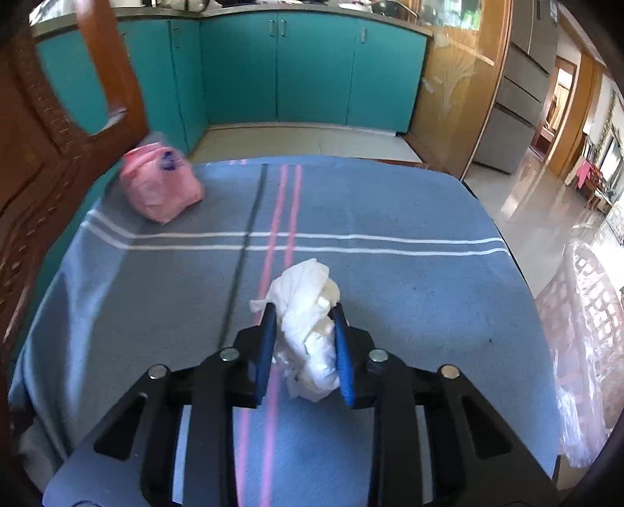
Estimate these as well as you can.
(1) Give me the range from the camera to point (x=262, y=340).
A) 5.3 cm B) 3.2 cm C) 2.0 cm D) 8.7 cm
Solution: D)
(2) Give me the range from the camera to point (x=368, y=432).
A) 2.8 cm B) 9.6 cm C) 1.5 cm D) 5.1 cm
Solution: B)
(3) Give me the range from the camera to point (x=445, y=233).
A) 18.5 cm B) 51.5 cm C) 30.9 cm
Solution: A)
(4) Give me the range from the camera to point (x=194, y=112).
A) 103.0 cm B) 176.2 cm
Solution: A)
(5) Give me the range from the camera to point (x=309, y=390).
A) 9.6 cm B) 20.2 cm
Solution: A)
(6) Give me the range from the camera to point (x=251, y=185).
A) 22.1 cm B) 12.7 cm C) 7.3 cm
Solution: A)
